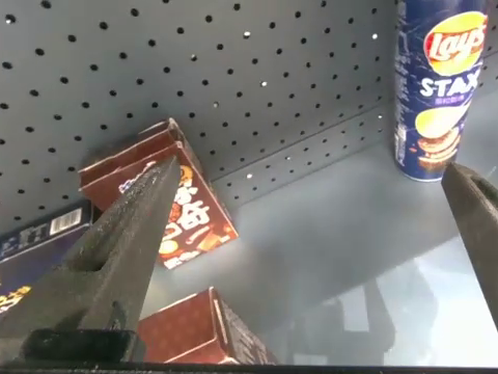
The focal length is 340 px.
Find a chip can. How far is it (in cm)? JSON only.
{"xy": [442, 34], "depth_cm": 25.6}
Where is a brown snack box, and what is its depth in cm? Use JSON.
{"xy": [199, 229], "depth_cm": 36.2}
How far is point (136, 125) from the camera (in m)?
0.31
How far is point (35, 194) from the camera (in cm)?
31.8
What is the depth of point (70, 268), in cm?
7.7
